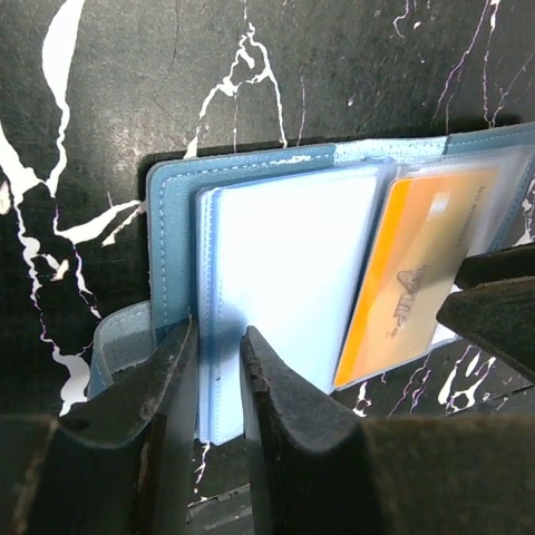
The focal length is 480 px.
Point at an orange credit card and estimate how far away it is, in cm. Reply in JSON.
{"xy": [435, 206], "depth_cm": 17.1}
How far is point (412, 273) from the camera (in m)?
0.18
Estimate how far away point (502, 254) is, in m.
0.19
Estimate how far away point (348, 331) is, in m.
0.18
